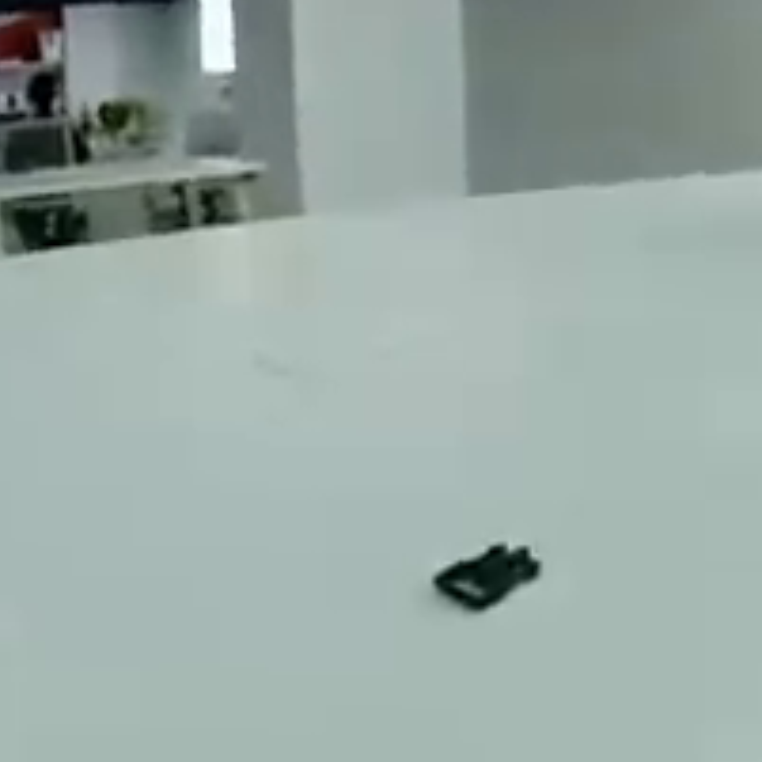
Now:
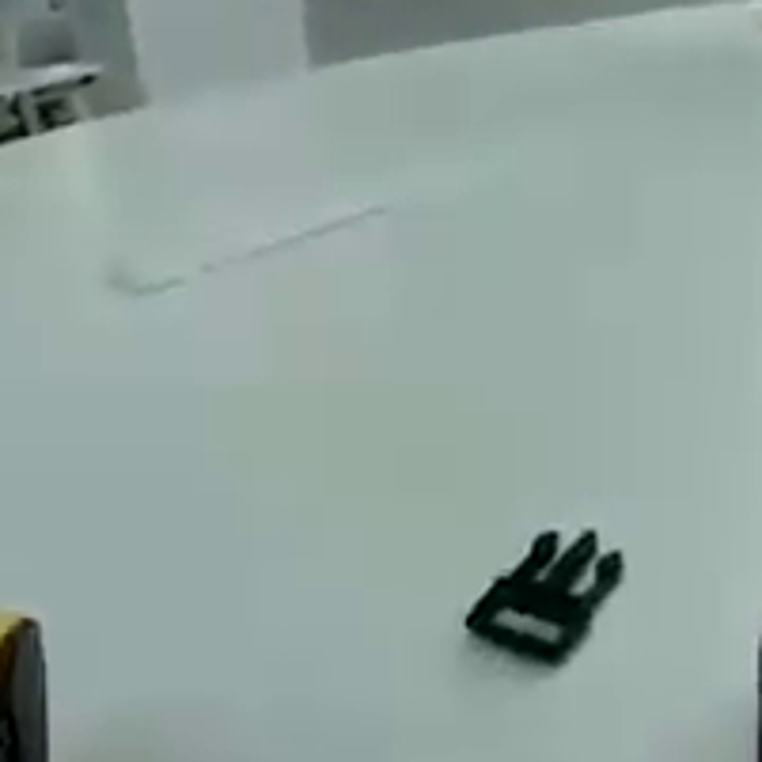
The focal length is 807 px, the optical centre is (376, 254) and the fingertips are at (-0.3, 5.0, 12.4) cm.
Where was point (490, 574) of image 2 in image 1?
[453, 558]
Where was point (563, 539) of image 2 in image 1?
[507, 549]
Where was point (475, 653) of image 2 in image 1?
[437, 603]
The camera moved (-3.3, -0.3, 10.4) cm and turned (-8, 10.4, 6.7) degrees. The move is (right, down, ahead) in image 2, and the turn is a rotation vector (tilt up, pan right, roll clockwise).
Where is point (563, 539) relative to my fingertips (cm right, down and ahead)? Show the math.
Same point in image 1: (507, 549)
Lens distortion: noticeable, but triangulation still works here
With the camera's turn undone = (507, 549) rotated by (8, -10.4, -6.7) degrees = (383, 415)
Parallax in x = 383 - 563 = -180 px
Pixels from centre = 383 - 376 = 7 px
Depth = (focal length * move right - pixels from centre * move ahead) / parallax = (807 * (-3.3) - 7 * 10.4) / (-180) = (-2663.1 - 72.8) / (-180) = -2735.9 / (-180) = 15.2 cm
Right of the camera ~ 3.8 cm
Down from the camera ~ 5.7 cm
From the fingertips = (right, down, depth) - fingertips = (3.8, 5.7, 15.2) - (-0.3, 5.0, 12.4) = (4.1, 0.7, 2.8) cm
Between the fingers? no
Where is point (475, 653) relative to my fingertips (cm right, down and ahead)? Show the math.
Same point in image 1: (437, 603)
Lens distortion: noticeable, but triangulation still works here
With the camera's turn undone = (437, 603) rotated by (8, -10.4, -6.7) degrees = (323, 475)
Parallax in y = 475 - 653 = -178 px
Pixels from centre = 475 - 254 = 221 px
Depth = (focal length * move down - pixels from centre * move ahead) / parallax = (807 * (-0.3) - 221 * 10.4) / (-178) = (-242.1 - 2298.4) / (-178) = -2540.5 / (-178) = 14.3 cm
Right of the camera ~ 1.9 cm
Down from the camera ~ 7.8 cm
From the fingertips = (right, down, depth) - fingertips = (1.9, 7.8, 14.3) - (-0.3, 5.0, 12.4) = (2.2, 2.8, 1.9) cm
Between the fingers? no
